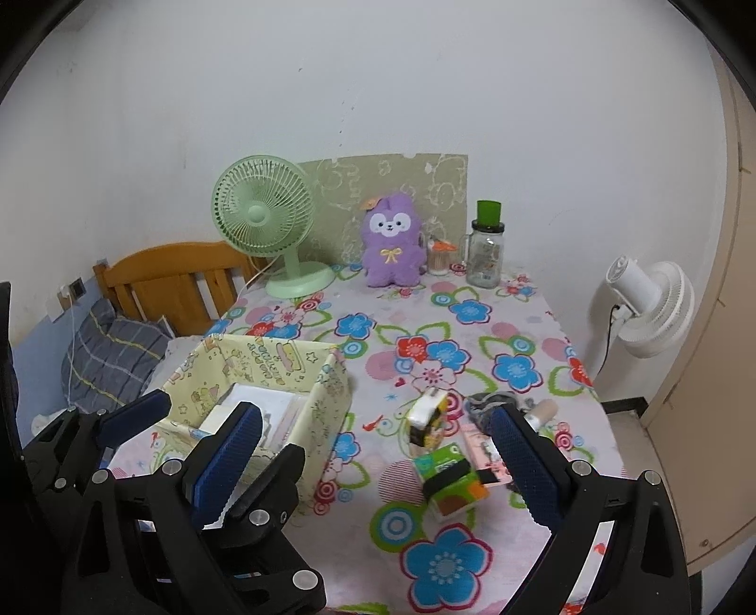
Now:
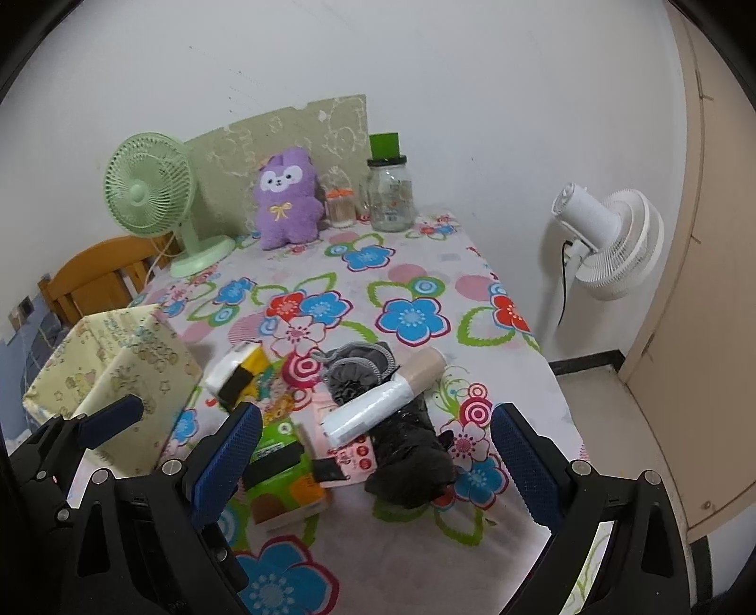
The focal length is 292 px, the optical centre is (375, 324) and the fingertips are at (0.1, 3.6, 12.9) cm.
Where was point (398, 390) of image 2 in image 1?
[533, 425]
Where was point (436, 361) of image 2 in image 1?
[553, 409]
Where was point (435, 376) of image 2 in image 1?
[551, 417]
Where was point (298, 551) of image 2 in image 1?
[464, 533]
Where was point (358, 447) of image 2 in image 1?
[502, 461]
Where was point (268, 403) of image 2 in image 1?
[439, 432]
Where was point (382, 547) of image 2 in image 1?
[517, 525]
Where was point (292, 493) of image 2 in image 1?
[470, 492]
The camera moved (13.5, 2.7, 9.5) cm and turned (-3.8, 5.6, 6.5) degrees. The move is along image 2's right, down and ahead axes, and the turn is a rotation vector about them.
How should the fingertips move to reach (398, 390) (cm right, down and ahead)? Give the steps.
Same point in image 1: (533, 425)
Lens distortion: too large to triangulate
Depth ≈ 18.6 cm
Right of the camera = (x - centre x) × depth / focal length = (398 - 375) × 18.6 / 292 = 1.5 cm
Down from the camera = (y - centre y) × depth / focal length = (390 - 324) × 18.6 / 292 = 4.2 cm
Offset = (right, down, depth) - fingertips = (1.5, 4.2, 18.6) - (0.1, 3.6, 12.9) = (1.4, 0.6, 5.7) cm
Between the fingers? no
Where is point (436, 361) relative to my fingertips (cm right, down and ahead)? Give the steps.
Same point in image 1: (553, 409)
Lens distortion: too large to triangulate
Depth ≈ 19.5 cm
Right of the camera = (x - centre x) × depth / focal length = (436 - 375) × 19.5 / 292 = 4.1 cm
Down from the camera = (y - centre y) × depth / focal length = (361 - 324) × 19.5 / 292 = 2.5 cm
Offset = (right, down, depth) - fingertips = (4.1, 2.5, 19.5) - (0.1, 3.6, 12.9) = (4.0, -1.1, 6.6) cm
Between the fingers? no
